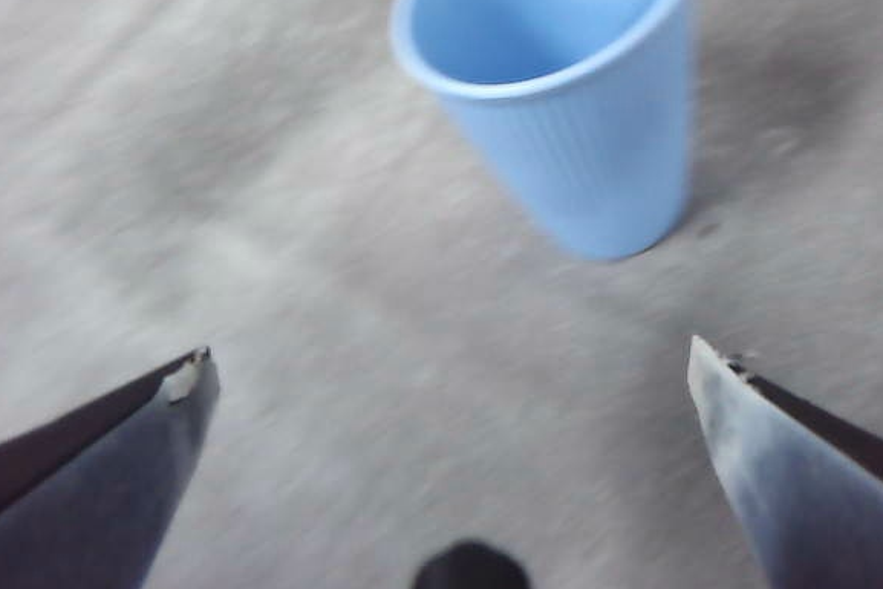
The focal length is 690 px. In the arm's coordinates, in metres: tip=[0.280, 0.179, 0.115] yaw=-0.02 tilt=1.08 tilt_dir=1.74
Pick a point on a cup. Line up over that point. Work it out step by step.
Cup: at (571, 69)
Spot straight below the gripper: (566, 525)
Gap right in the image ≈ 0.030 m
Gap up in the image ≈ 0.070 m
Image right, in the arm's axes = (cos(yaw), sin(yaw)) = (cos(-0.02), sin(-0.02)) = (1.000, -0.020)
Image up, in the arm's axes = (-sin(yaw), cos(yaw)) = (0.020, 1.000)
Move = gap right × image right + gap up × image up = 0.030 × (1.000, -0.020) + 0.070 × (0.020, 1.000) = (0.031, 0.069) m
New position = tip + move = (0.280, 0.179) + (0.031, 0.069) = (0.311, 0.248) m
Length of the move = √(0.031² + 0.069²) = 0.076 m
Already lined up (within 0.02 m)? 0.076 ≥ 0.02, so no
